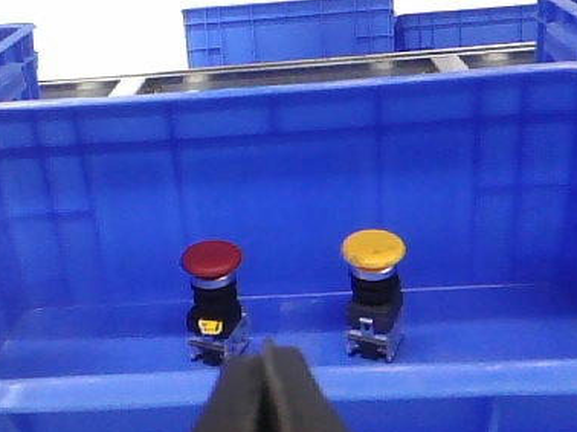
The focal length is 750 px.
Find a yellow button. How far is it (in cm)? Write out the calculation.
Position in the image: (374, 251)
Opposite edges: (342, 251), (405, 251)
Size in the image = 405 - 342 = 63 px
Actual size ~ 3.7 cm
Depth = focal length * actual size / size in the image = 750 * 3.7 / 63 = 44.0 cm
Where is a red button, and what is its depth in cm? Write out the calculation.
Position in the image: (211, 257)
Opposite edges: (182, 260), (241, 260)
Size in the image = 241 - 182 = 59 px
Actual size ~ 3.8 cm
Depth = focal length * actual size / size in the image = 750 * 3.8 / 59 = 48.3 cm
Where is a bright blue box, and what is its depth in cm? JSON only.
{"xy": [452, 380], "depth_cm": 20.7}
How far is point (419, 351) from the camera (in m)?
0.493
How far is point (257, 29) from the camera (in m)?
1.531
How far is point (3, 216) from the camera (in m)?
0.534
